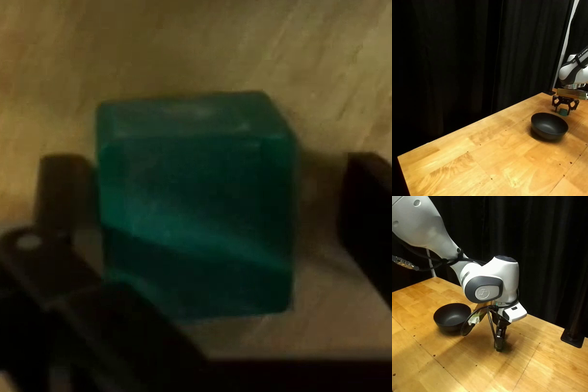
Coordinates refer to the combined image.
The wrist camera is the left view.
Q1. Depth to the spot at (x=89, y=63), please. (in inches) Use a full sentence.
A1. The spot at (x=89, y=63) appears at a camera distance of 6.4 in.

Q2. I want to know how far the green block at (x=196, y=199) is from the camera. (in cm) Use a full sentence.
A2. The green block at (x=196, y=199) appears at a camera distance of 14.6 cm.

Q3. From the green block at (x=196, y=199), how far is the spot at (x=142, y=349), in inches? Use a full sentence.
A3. A straight line from the green block at (x=196, y=199) to the spot at (x=142, y=349) would be 2.4 in long.

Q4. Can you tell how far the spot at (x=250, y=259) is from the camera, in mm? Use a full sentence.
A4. The spot at (x=250, y=259) lies at roughly 152 mm from the camera.

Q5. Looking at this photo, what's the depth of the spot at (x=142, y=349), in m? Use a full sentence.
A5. Relative to the camera, the spot at (x=142, y=349) sits at a depth of 0.088 m.

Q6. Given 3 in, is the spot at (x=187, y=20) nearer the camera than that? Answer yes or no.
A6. no

